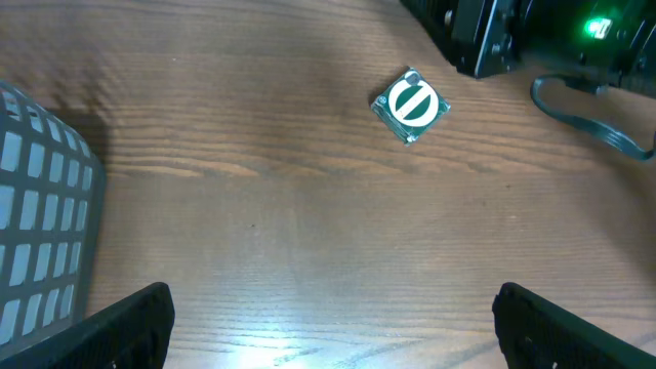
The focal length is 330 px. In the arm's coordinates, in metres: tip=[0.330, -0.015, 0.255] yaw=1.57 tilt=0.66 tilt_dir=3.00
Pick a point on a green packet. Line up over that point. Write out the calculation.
Green packet: at (411, 107)
Going straight down, the gripper lands at: (302, 264)
Error right in the image ≈ 0.115 m
Error up in the image ≈ 0.173 m
Image right, in the arm's axes = (cos(yaw), sin(yaw)) = (cos(1.57), sin(1.57)) = (0.001, 1.000)
Image up, in the arm's axes = (-sin(yaw), cos(yaw)) = (-1.000, 0.001)
Move = error right · image right + error up · image up = 0.115 · (0.001, 1.000) + 0.173 · (-1.000, 0.001) = (-0.173, 0.115) m
Target = tip + move = (0.330, -0.015) + (-0.173, 0.115) = (0.157, 0.100) m
Length of the move = √((-0.173)² + 0.115²) = 0.208 m
Already lined up (within 0.02 m)? 0.208 ≥ 0.02, so no
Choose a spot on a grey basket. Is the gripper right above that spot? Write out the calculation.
Grey basket: at (51, 168)
Going straight down, the gripper lands at: (302, 264)
Error right in the image ≈ -0.194 m
Error up in the image ≈ 0.072 m
Image right, in the arm's axes = (cos(yaw), sin(yaw)) = (cos(1.57), sin(1.57)) = (0.001, 1.000)
Image up, in the arm's axes = (-sin(yaw), cos(yaw)) = (-1.000, 0.001)
Move = error right · image right + error up · image up = -0.194 · (0.001, 1.000) + 0.072 · (-1.000, 0.001) = (-0.072, -0.194) m
Target = tip + move = (0.330, -0.015) + (-0.072, -0.194) = (0.258, -0.209) m
Length of the move = √((-0.072)² + (-0.194)²) = 0.207 m
Lined up (within 0.02 m)? 0.207 ≥ 0.02, so no
